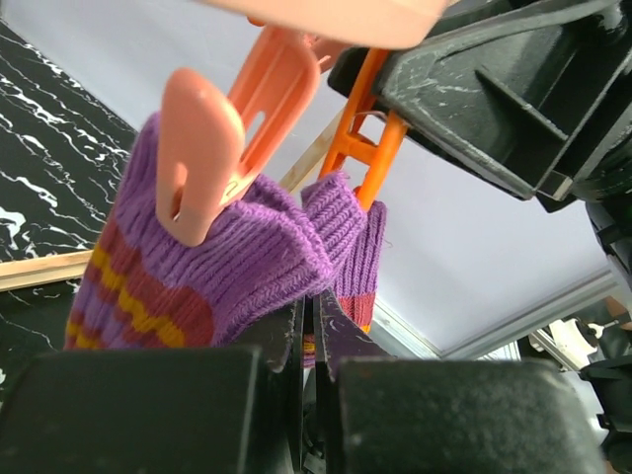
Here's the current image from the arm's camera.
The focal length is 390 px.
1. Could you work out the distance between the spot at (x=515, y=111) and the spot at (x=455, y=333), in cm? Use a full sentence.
The distance of the spot at (x=515, y=111) from the spot at (x=455, y=333) is about 68.6 centimeters.
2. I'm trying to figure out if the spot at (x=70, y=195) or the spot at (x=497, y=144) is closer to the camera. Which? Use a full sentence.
Comparing how far the spot at (x=70, y=195) and the spot at (x=497, y=144) are from the camera, the nearer is the spot at (x=497, y=144).
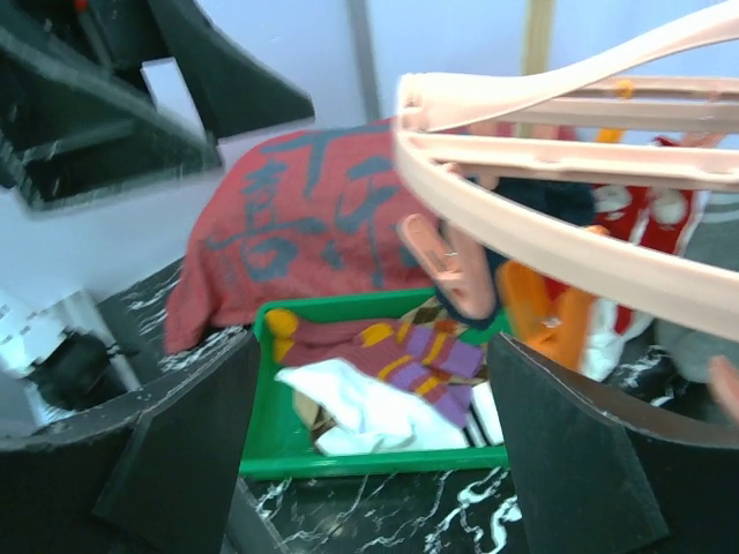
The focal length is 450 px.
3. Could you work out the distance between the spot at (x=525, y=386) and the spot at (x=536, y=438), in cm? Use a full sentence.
The distance of the spot at (x=525, y=386) from the spot at (x=536, y=438) is about 1.2 centimeters.
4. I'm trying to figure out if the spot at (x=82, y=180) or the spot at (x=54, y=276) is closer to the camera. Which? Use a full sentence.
Comparing how far the spot at (x=82, y=180) and the spot at (x=54, y=276) are from the camera, the nearer is the spot at (x=82, y=180).
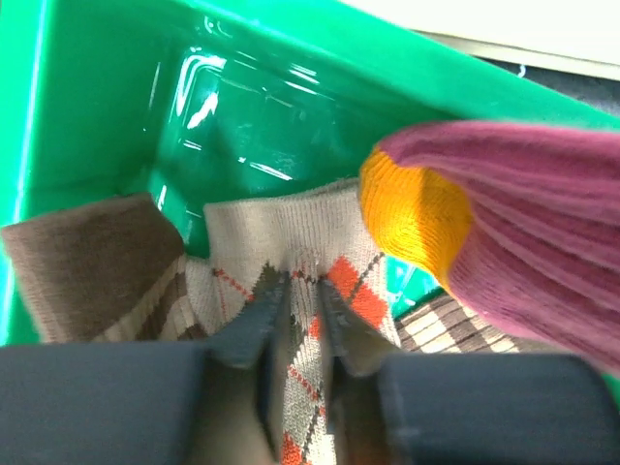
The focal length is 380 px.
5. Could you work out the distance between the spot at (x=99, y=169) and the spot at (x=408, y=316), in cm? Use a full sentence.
The distance of the spot at (x=99, y=169) from the spot at (x=408, y=316) is about 12.3 centimeters.
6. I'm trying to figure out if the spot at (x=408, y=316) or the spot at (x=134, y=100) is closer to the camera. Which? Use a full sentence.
Comparing how far the spot at (x=408, y=316) and the spot at (x=134, y=100) are from the camera, the nearer is the spot at (x=134, y=100).
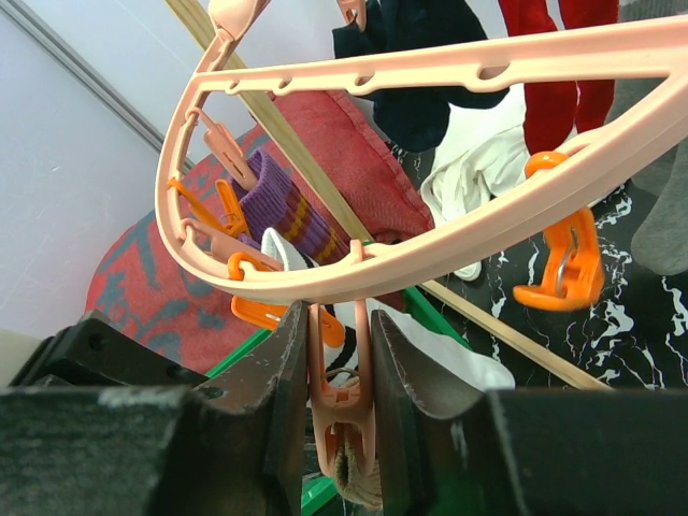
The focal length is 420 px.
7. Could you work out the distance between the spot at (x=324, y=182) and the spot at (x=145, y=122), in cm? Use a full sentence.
The distance of the spot at (x=324, y=182) from the spot at (x=145, y=122) is about 61.9 centimeters.
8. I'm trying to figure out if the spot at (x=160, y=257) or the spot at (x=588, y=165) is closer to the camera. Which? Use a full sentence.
Comparing how far the spot at (x=160, y=257) and the spot at (x=588, y=165) are from the camera, the nearer is the spot at (x=588, y=165).
